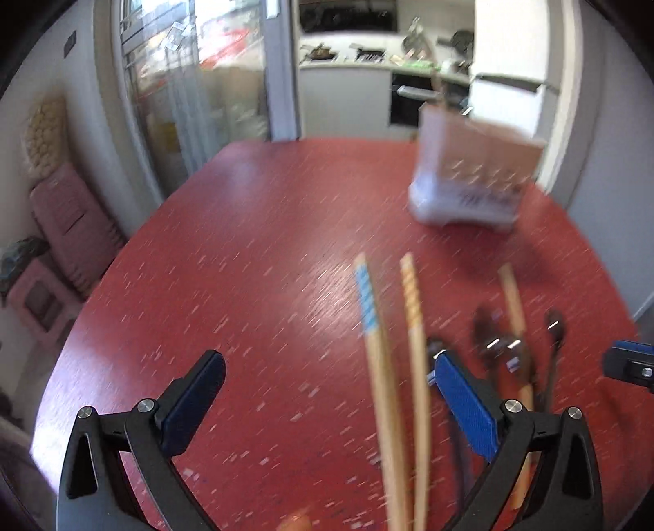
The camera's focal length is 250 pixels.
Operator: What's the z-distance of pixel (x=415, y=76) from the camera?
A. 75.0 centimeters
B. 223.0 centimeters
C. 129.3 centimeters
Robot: C.
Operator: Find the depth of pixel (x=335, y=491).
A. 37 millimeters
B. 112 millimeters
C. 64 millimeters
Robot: B.
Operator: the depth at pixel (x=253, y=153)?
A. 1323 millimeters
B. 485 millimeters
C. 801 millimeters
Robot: B.
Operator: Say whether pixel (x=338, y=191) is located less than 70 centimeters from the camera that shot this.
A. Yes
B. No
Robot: A.
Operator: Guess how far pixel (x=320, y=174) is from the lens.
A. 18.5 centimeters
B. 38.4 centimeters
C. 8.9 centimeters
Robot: B.
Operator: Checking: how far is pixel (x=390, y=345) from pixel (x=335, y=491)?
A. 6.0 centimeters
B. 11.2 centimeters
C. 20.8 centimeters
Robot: B.
